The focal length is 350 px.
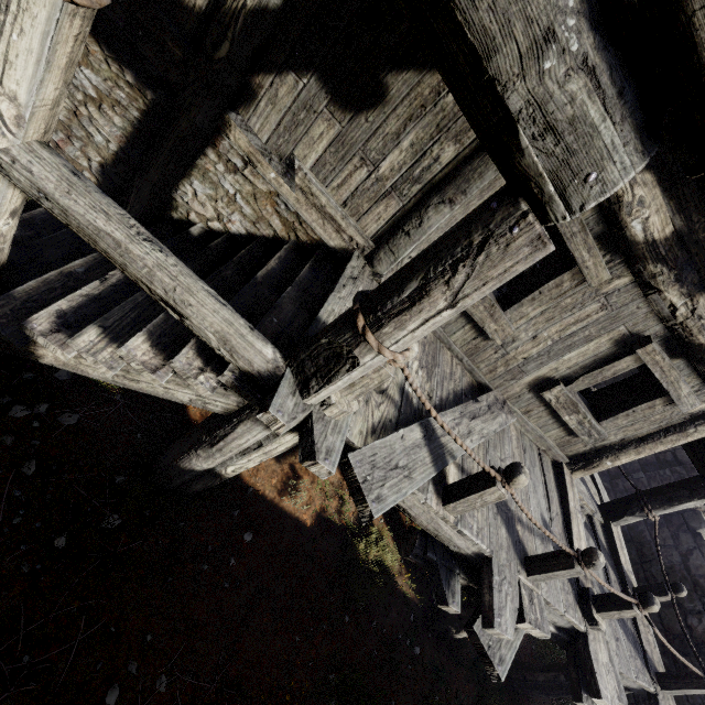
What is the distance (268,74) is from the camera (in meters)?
3.29

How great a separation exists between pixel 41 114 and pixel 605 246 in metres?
4.75

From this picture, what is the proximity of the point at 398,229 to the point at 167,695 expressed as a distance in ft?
16.5

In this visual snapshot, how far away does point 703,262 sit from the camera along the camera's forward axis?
364 cm

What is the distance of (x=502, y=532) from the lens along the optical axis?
3.77m

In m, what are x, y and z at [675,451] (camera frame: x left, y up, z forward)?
(-10.35, -3.16, 11.29)

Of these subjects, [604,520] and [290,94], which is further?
[604,520]

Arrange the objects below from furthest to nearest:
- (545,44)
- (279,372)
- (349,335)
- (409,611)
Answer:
1. (409,611)
2. (279,372)
3. (349,335)
4. (545,44)

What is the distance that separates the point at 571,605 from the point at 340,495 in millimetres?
3156

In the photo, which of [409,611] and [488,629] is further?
[409,611]

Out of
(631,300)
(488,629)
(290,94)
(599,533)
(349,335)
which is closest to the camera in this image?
(349,335)

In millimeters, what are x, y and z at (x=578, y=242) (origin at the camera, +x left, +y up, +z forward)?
(-2392, 1158, 3725)

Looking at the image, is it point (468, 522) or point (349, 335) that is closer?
point (349, 335)

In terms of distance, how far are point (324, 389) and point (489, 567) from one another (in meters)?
2.57

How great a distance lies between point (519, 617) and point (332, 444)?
108 inches

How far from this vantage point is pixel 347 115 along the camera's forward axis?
339 centimetres

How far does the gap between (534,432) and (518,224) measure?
468cm

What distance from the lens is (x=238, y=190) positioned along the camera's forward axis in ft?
13.0

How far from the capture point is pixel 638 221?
11.4 feet

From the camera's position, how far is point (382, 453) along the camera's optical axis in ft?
9.31

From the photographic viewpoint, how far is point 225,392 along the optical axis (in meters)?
2.69

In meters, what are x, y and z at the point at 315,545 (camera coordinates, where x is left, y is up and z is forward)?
(0.51, -2.65, 4.84)

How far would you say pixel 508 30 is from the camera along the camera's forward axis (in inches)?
49.2
